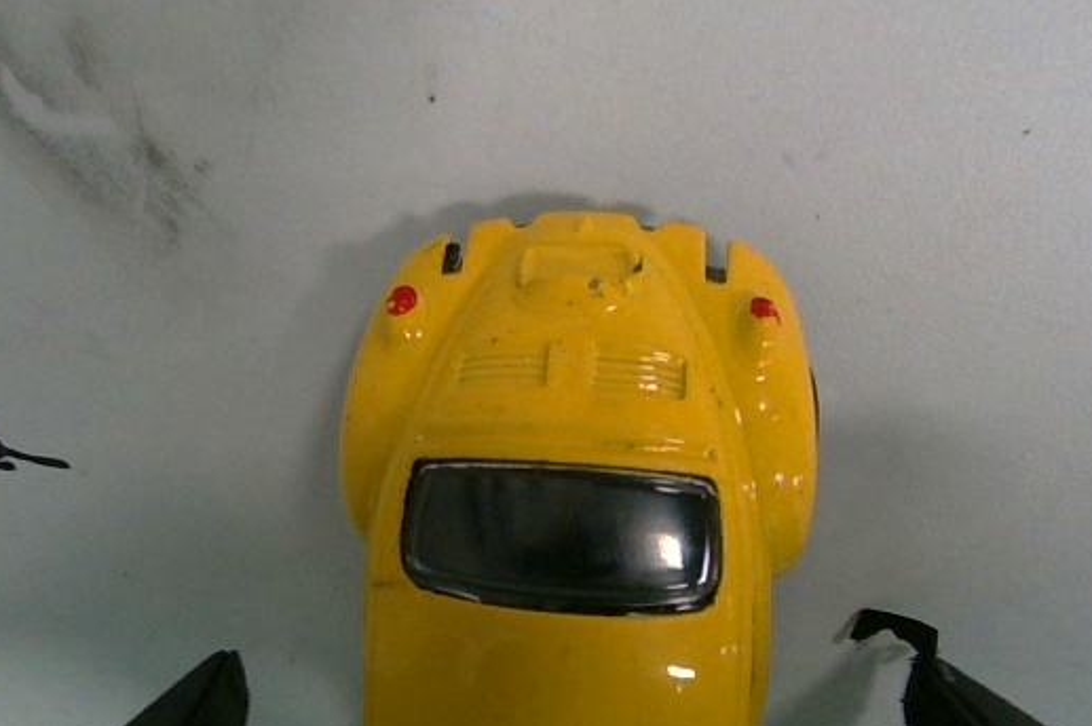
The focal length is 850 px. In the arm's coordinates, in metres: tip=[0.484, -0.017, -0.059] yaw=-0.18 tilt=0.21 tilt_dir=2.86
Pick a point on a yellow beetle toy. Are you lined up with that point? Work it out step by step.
Yellow beetle toy: pixel (571, 535)
Going straight down, the gripper lands at: (554, 658)
Error right in the image ≈ 0.002 m
Error up in the image ≈ 0.031 m
Image right, in the arm's axes = (cos(yaw), sin(yaw)) = (cos(-0.18), sin(-0.18)) = (0.984, -0.179)
Image up, in the arm's axes = (-sin(yaw), cos(yaw)) = (0.179, 0.984)
Move = error right * image right + error up * image up = 0.002 * (0.984, -0.179) + 0.031 * (0.179, 0.984) = (0.008, 0.030) m
Target = tip + move = (0.484, -0.017) + (0.008, 0.030) = (0.492, 0.013) m
Length of the move = sqrt(0.008^2 + 0.030^2) = 0.031 m
Lined up (within 0.02 m)? 0.031 >= 0.02, so no
